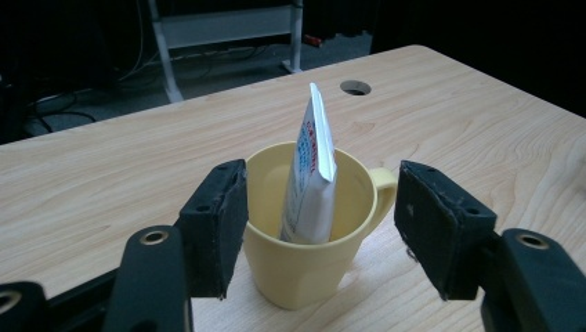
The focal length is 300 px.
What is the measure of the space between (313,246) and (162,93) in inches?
66.84

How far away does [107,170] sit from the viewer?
1.044ft

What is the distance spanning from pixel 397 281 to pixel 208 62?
193.6 centimetres

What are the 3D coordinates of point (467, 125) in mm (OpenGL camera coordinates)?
(243, 57, -416)

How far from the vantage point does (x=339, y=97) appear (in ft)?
1.483

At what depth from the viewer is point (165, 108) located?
16.08 inches

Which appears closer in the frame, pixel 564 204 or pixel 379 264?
pixel 379 264

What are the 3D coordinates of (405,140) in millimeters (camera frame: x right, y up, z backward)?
(143, 33, -383)

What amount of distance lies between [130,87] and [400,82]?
1.607 meters

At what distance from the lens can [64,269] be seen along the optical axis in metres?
0.238

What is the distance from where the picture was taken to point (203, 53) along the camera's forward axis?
1950 millimetres

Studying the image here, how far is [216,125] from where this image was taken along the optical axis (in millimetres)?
387

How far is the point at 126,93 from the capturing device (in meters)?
1.605

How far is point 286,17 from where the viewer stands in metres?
1.666

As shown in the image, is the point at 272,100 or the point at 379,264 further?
the point at 272,100

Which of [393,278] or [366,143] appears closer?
[393,278]

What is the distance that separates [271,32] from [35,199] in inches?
63.52

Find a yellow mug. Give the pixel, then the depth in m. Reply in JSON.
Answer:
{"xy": [297, 273], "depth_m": 0.171}
